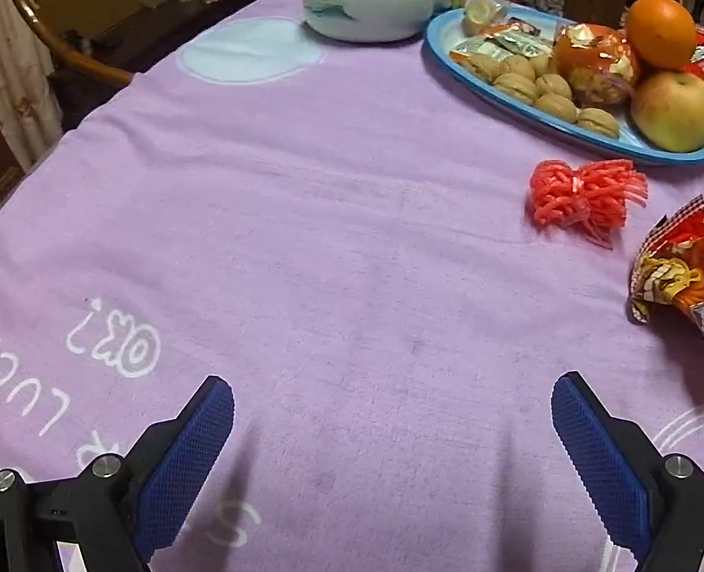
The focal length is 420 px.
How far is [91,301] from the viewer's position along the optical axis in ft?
0.614

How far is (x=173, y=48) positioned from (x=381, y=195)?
1632mm

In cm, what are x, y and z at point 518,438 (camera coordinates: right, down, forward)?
(6.6, 6.2, 15.1)

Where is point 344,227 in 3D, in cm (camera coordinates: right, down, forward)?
(-0.4, -3.0, 21.6)

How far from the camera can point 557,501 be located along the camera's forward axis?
13.4cm

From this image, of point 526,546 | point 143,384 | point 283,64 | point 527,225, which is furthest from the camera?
point 283,64

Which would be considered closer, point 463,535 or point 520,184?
point 463,535

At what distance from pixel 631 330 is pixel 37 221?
357mm

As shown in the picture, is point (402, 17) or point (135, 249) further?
point (402, 17)

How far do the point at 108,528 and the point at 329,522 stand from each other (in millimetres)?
97

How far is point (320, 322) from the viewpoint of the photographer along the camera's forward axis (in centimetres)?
18.3

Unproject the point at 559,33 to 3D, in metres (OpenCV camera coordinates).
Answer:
(0.167, -0.208, 0.266)

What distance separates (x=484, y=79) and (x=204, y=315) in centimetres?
26.7

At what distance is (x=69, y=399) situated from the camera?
15.7 cm

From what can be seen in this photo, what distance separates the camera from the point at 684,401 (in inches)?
5.93

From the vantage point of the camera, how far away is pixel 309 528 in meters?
0.133

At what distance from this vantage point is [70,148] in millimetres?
256

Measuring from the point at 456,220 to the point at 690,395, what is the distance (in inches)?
6.23

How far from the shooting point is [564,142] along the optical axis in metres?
0.261

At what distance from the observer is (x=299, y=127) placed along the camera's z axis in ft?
0.882

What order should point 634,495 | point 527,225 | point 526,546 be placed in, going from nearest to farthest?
point 634,495, point 526,546, point 527,225

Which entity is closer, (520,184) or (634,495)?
(634,495)

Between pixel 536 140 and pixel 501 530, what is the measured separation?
0.815ft
